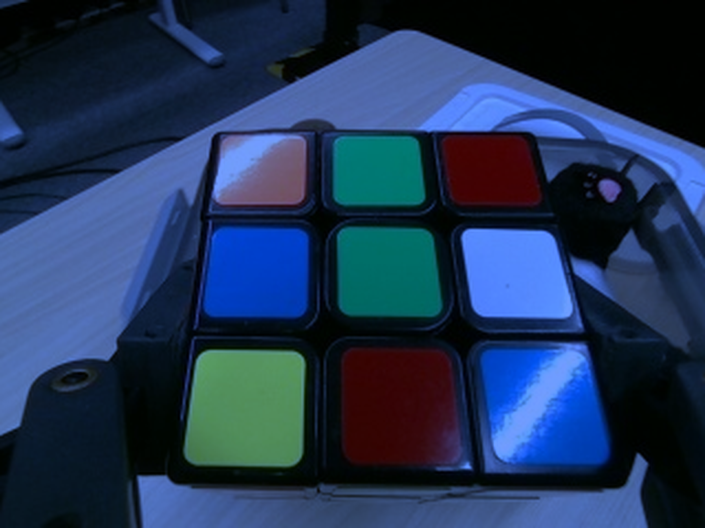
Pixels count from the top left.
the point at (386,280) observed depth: 79 millimetres.
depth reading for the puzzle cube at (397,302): 78 millimetres.
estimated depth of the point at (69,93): 1627 millimetres.
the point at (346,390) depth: 70 millimetres.
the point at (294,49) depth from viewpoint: 1860 millimetres.
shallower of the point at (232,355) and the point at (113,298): The point at (232,355).
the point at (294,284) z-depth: 78 millimetres.
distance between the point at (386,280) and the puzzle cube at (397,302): 4 millimetres.
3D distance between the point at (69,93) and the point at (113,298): 1652 millimetres.
